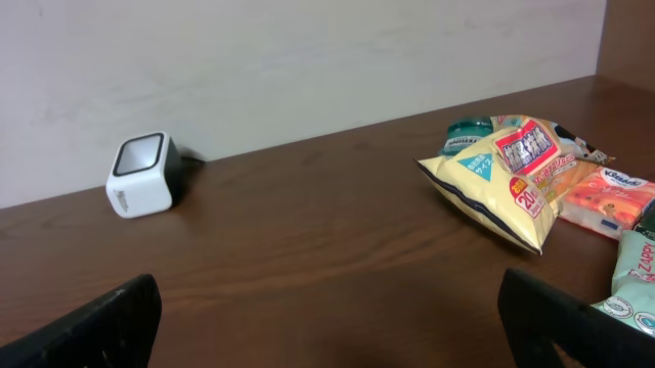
[request] Please say if the yellow snack bag at 501,174 is on the left or right of the tool.
a: left
b: right
[reply] b
